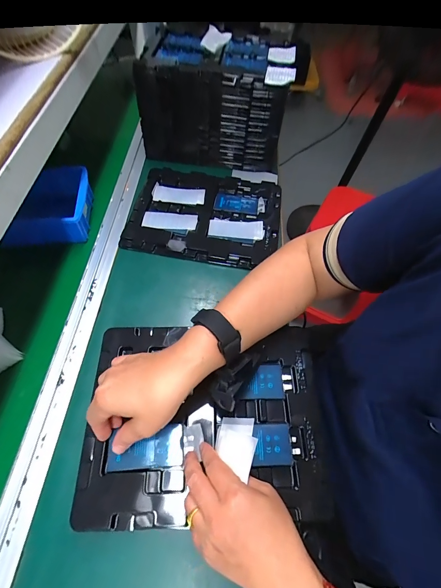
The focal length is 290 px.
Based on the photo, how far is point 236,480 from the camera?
273mm

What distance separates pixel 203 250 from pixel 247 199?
0.546 feet

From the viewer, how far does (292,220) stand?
1.560 meters

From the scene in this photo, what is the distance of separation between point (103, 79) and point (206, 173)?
45.1 cm

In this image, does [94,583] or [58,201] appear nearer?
[94,583]

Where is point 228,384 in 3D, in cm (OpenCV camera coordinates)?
(0.9, 9.7, 31.5)

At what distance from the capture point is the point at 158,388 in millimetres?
270

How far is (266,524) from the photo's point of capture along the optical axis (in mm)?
251

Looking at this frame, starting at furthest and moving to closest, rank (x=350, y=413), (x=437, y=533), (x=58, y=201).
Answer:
(x=58, y=201), (x=350, y=413), (x=437, y=533)

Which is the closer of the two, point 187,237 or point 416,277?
point 416,277

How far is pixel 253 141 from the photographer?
596mm

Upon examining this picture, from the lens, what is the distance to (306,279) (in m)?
0.348

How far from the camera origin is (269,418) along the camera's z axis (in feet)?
1.173

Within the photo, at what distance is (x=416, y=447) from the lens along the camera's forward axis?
217mm

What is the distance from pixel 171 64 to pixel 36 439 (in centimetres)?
62.2

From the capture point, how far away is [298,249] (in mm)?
358

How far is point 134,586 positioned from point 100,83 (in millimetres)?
1022

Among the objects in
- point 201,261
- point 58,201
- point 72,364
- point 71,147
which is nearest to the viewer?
point 72,364

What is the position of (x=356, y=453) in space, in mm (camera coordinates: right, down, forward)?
(128, 150, 276)

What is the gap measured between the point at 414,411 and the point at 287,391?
16.8 centimetres

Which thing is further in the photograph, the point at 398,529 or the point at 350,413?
the point at 350,413

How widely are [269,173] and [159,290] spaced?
35.8 centimetres

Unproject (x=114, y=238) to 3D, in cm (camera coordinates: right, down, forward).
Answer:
(-18.9, -9.8, 52.0)
